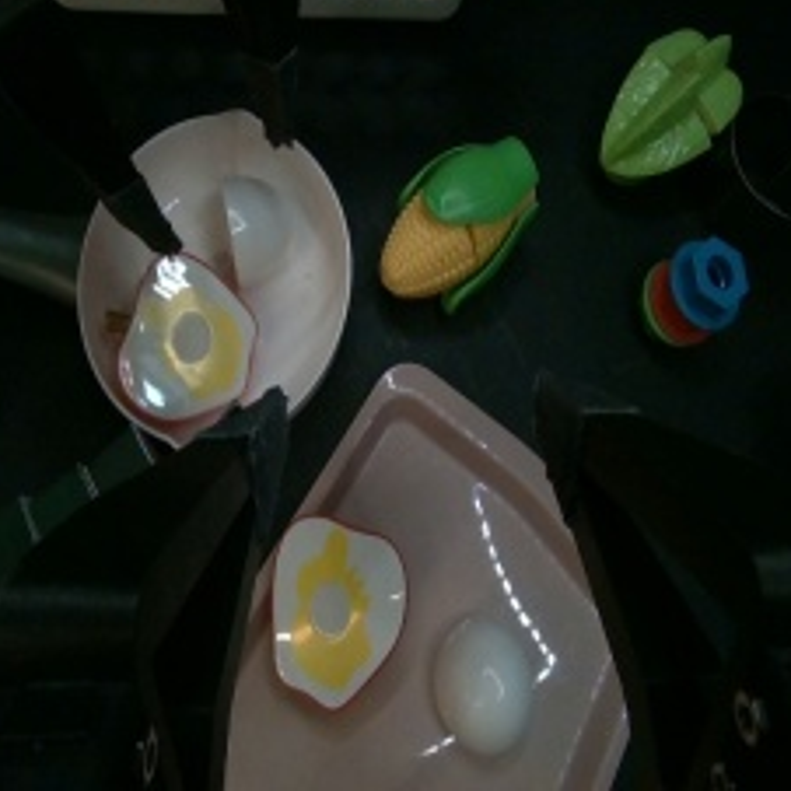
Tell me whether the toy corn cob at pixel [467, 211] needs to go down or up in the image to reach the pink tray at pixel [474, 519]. down
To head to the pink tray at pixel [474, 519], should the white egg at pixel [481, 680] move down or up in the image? up
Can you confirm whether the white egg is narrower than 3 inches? yes
